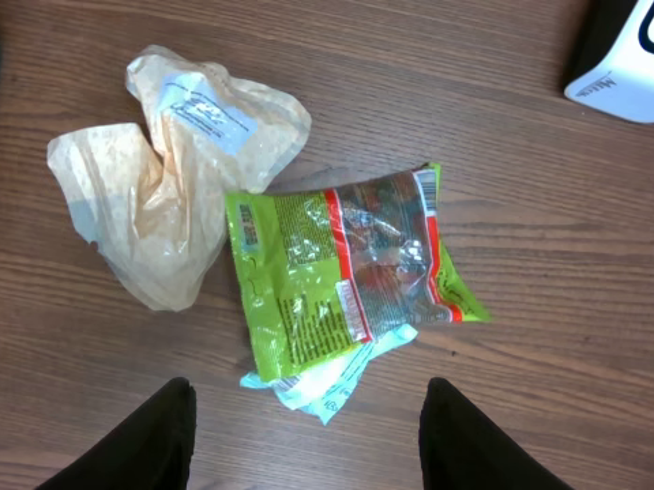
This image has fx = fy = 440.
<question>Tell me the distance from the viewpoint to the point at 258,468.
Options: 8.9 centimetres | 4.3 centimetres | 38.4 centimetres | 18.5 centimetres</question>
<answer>38.4 centimetres</answer>
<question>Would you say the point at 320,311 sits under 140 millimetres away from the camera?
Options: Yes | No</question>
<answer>No</answer>
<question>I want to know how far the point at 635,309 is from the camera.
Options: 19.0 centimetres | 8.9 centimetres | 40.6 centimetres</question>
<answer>40.6 centimetres</answer>
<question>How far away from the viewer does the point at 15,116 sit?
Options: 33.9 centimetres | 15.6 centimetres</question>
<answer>33.9 centimetres</answer>
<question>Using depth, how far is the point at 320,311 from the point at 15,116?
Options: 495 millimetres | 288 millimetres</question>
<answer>288 millimetres</answer>
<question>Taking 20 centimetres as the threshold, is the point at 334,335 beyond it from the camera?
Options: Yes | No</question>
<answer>Yes</answer>
